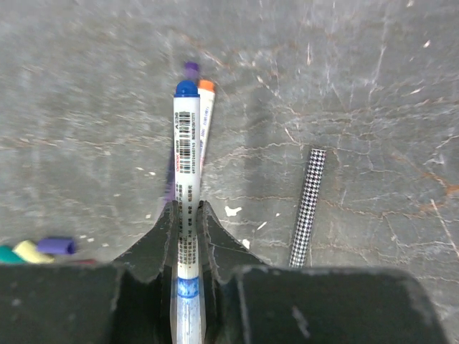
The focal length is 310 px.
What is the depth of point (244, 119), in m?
0.212
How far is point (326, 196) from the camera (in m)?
0.201
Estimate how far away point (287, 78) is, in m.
0.203
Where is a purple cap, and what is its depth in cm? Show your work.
Location: (51, 245)
Opposite edges: (37, 245), (75, 246)
Span in pixels = sqrt((75 - 37)^2 + (246 - 245)^2) = 38 px
Physical span: about 3.2 cm
Distance from the camera = focal length * physical span / span in pixels = 310 * 3.2 / 38 = 26.1 cm
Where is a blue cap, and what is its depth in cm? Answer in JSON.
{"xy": [186, 89], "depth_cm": 11.7}
